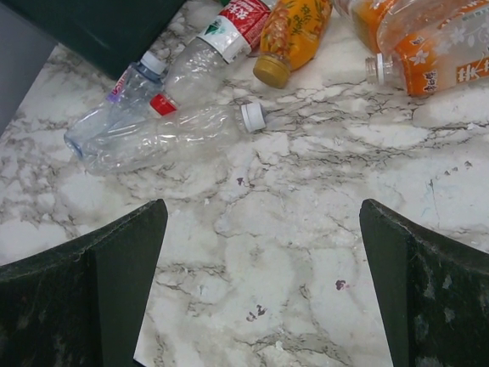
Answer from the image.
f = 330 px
forward gap from the fingertips along the gripper's pointing direction to the small orange bottle seen at <297, 23>: 271 mm
TCP lateral offset to the small orange bottle seen at <297, 23>: Right: 33 mm
